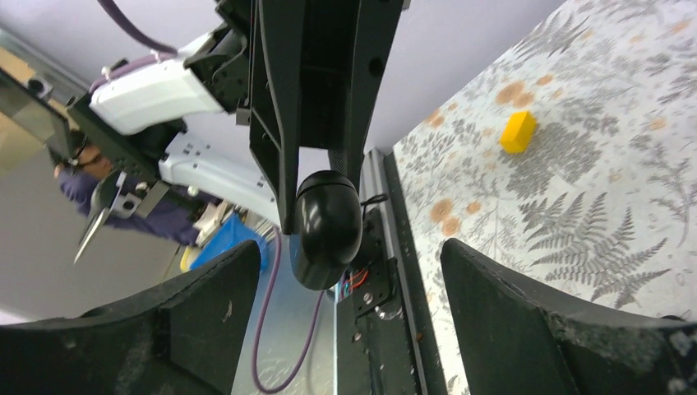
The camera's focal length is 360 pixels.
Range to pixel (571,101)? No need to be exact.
45 cm
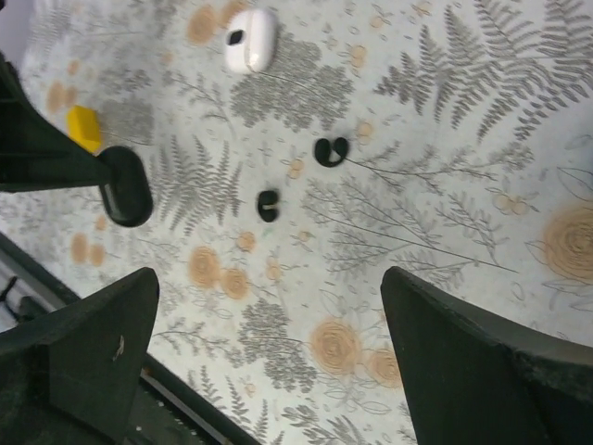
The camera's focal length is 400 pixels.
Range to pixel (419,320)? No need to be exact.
12 cm
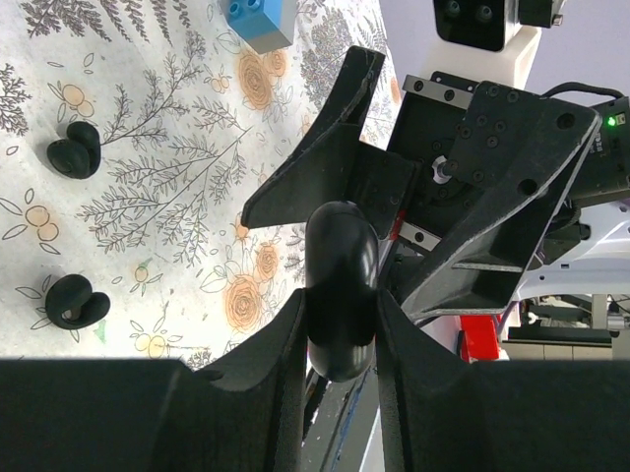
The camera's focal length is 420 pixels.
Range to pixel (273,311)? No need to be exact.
34 cm
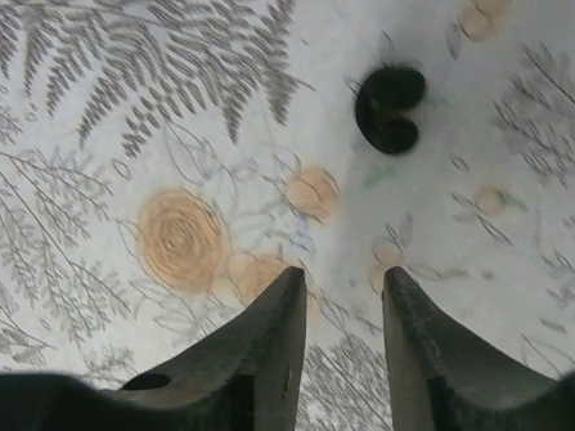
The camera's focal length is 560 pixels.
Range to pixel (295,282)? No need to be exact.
13 cm
